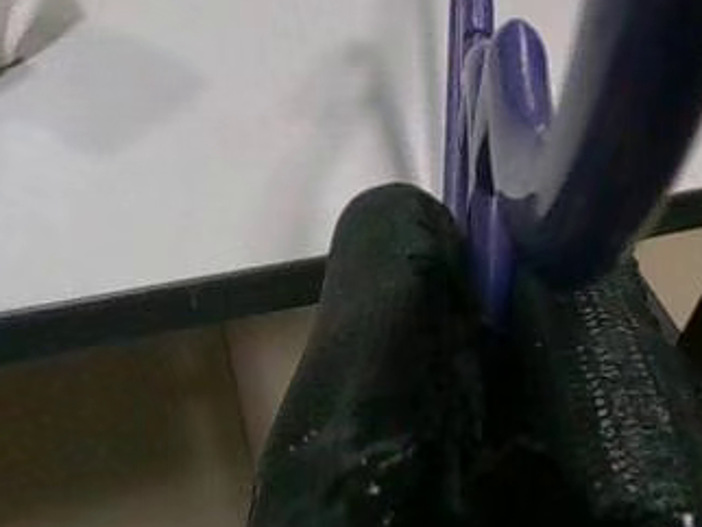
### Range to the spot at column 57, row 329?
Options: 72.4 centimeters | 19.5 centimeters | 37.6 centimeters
19.5 centimeters

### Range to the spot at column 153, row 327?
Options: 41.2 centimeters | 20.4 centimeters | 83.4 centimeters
20.4 centimeters

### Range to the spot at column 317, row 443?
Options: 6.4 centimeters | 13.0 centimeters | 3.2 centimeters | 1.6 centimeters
6.4 centimeters

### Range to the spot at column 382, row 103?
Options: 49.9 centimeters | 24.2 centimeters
24.2 centimeters

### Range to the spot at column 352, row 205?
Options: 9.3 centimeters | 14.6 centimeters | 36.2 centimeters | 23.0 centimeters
9.3 centimeters

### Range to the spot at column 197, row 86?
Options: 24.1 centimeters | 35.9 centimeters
24.1 centimeters

